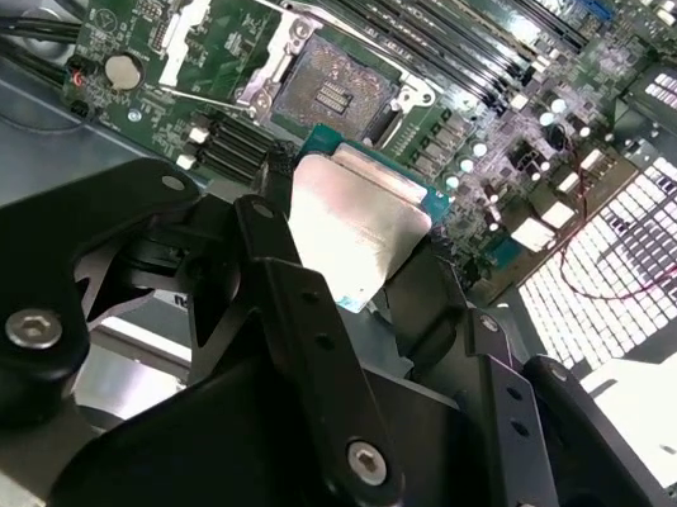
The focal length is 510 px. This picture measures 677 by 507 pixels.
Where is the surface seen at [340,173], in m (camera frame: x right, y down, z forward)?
(0.000, -0.022, 0.137)

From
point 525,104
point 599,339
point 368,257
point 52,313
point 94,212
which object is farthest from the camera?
point 525,104

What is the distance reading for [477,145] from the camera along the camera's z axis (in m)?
0.309

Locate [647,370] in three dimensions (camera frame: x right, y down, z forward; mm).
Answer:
(132, 50, 221)

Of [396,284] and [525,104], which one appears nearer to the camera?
[396,284]

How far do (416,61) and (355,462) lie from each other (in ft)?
0.869

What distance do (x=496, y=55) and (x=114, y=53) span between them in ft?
0.709

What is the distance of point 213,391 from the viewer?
0.229ft

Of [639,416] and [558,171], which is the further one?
[639,416]

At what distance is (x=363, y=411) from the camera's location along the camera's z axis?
68 millimetres

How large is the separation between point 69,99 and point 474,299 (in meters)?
0.293

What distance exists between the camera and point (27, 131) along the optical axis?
0.267 metres

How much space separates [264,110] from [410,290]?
19.0 centimetres

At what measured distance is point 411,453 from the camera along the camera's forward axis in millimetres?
77

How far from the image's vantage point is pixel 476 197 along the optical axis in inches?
13.28

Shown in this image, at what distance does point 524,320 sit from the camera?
1.042ft

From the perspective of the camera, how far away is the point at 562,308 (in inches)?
11.59

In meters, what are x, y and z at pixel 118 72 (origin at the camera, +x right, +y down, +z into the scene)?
(-0.127, -0.105, 0.283)

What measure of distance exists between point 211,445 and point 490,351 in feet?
0.218

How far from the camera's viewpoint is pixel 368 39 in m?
0.279

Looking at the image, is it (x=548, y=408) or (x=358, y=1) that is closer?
(x=548, y=408)

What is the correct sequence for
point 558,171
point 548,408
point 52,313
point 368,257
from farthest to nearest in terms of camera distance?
point 558,171 → point 368,257 → point 548,408 → point 52,313

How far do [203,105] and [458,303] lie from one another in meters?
0.230
